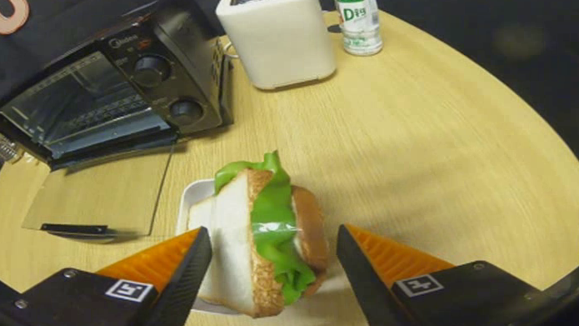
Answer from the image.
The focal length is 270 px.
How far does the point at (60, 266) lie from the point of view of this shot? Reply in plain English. The camera is 0.257 m from the point at (60, 266).
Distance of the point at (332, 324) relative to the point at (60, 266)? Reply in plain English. About 0.365 m apart.
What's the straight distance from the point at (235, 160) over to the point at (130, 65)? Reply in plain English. Best guess: 0.163 m.
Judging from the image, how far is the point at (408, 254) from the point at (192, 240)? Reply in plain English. That's roughly 0.104 m.
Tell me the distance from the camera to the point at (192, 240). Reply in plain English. That's 0.128 m.
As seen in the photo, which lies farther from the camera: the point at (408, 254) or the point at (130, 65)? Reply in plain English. The point at (130, 65) is further away.
